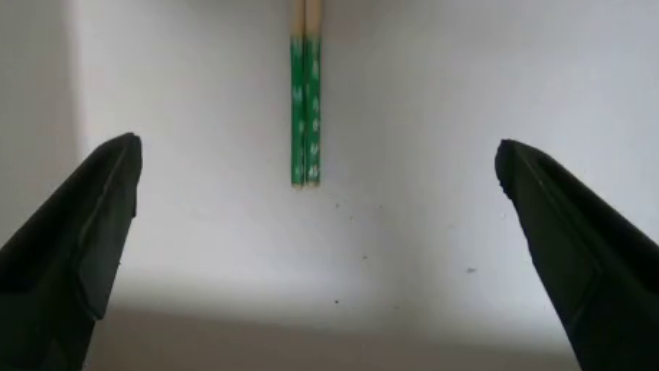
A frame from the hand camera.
Input: What is the distance between the camera and pixel (237, 61)?
Output: Depth: 22.4 cm.
Input: Pick the farther one: pixel (511, 360) or pixel (615, 150).
Output: That would be pixel (511, 360).
Input: Estimate the distance between the camera and pixel (146, 129).
Output: Around 23.3 cm.
